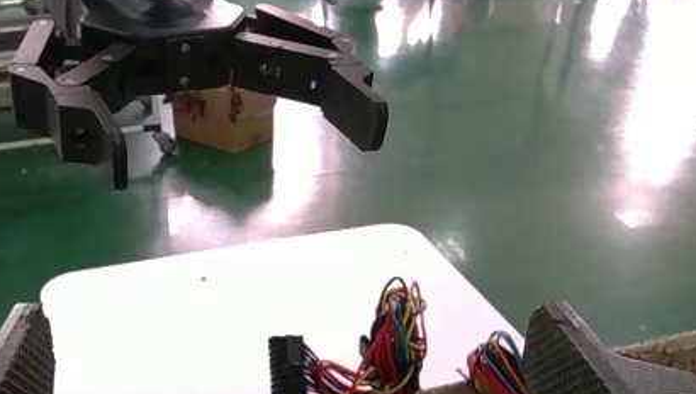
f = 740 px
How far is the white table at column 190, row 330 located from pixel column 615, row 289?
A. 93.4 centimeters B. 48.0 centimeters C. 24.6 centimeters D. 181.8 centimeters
D.
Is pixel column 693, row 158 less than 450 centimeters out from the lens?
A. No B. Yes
B.
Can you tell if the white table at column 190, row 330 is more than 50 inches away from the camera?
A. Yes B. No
B.
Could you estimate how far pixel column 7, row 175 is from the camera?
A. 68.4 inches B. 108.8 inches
B.
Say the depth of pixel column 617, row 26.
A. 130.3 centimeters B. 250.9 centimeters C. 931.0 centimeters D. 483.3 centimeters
D.
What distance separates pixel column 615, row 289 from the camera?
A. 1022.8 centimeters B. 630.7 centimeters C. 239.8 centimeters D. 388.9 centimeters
C.
